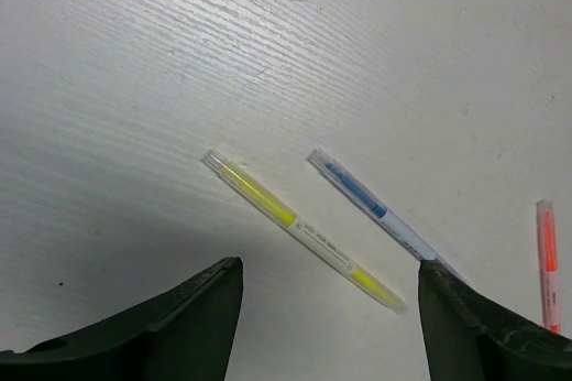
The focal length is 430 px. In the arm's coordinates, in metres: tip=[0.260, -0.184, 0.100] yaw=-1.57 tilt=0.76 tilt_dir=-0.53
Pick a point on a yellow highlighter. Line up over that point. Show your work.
Yellow highlighter: pixel (303, 230)
Spot straight below the gripper: (262, 215)
Error right in the image: about 0.022 m
Error up in the image: about -0.011 m
Image right, in the arm's axes = (cos(yaw), sin(yaw)) = (cos(-1.57), sin(-1.57)) = (0.001, -1.000)
Image up, in the arm's axes = (-sin(yaw), cos(yaw)) = (1.000, 0.001)
Move = error right * image right + error up * image up = 0.022 * (0.001, -1.000) + (-0.011) * (1.000, 0.001) = (-0.011, -0.022) m
Target = tip + move = (0.260, -0.184) + (-0.011, -0.022) = (0.249, -0.206) m
Length of the move = sqrt((-0.011)^2 + (-0.022)^2) = 0.025 m
Lined up to begin with (within 0.02 m)? 0.025 >= 0.02, so no
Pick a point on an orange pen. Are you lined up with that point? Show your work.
Orange pen: pixel (547, 263)
Spot straight below the gripper: (262, 215)
Error right in the image: about 0.207 m
Error up in the image: about -0.055 m
Image right, in the arm's axes = (cos(yaw), sin(yaw)) = (cos(-1.57), sin(-1.57)) = (0.001, -1.000)
Image up, in the arm's axes = (-sin(yaw), cos(yaw)) = (1.000, 0.001)
Move = error right * image right + error up * image up = 0.207 * (0.001, -1.000) + (-0.055) * (1.000, 0.001) = (-0.055, -0.207) m
Target = tip + move = (0.260, -0.184) + (-0.055, -0.207) = (0.205, -0.391) m
Length of the move = sqrt((-0.055)^2 + (-0.207)^2) = 0.214 m
Lined up (within 0.02 m)? 0.214 >= 0.02, so no
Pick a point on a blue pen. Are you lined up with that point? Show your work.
Blue pen: pixel (372, 205)
Spot straight below the gripper: (262, 215)
Error right in the image: about 0.062 m
Error up in the image: about 0.001 m
Image right, in the arm's axes = (cos(yaw), sin(yaw)) = (cos(-1.57), sin(-1.57)) = (0.001, -1.000)
Image up, in the arm's axes = (-sin(yaw), cos(yaw)) = (1.000, 0.001)
Move = error right * image right + error up * image up = 0.062 * (0.001, -1.000) + 0.001 * (1.000, 0.001) = (0.001, -0.062) m
Target = tip + move = (0.260, -0.184) + (0.001, -0.062) = (0.261, -0.246) m
Length of the move = sqrt(0.001^2 + (-0.062)^2) = 0.062 m
Lined up (within 0.02 m)? 0.062 >= 0.02, so no
